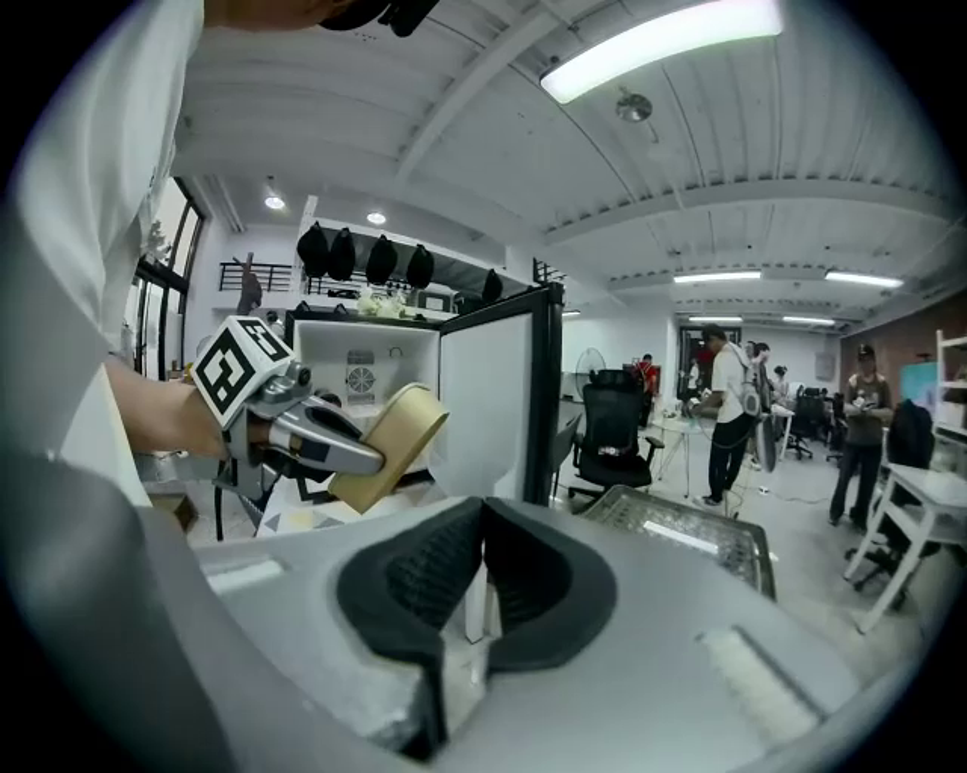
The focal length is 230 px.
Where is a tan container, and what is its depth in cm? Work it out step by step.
Pixel: (414, 414)
Edge pixels: (367, 431), (410, 463)
Apparent span = √((410 − 367)² + (463 − 431)²) = 54 px
Actual span ≈ 5.2 cm
Depth = focal length × actual span ÷ apparent span = 230 × 5.2 ÷ 54 = 22.1 cm
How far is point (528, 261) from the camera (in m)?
2.91
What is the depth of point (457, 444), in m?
0.54
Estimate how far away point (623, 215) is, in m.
2.00
